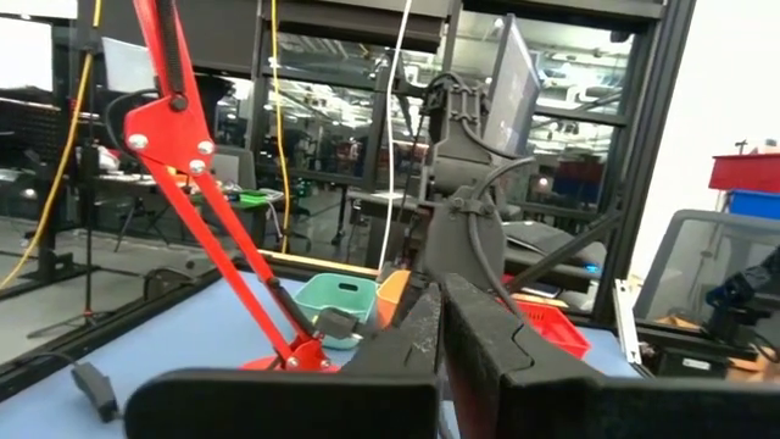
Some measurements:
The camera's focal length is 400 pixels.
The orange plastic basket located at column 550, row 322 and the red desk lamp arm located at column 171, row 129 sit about 0.61 meters from each other.
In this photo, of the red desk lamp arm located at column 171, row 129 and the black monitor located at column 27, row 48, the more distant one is the black monitor.
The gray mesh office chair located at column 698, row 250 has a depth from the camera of 1.24 meters.
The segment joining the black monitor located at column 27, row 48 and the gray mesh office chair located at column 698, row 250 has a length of 3.16 meters.
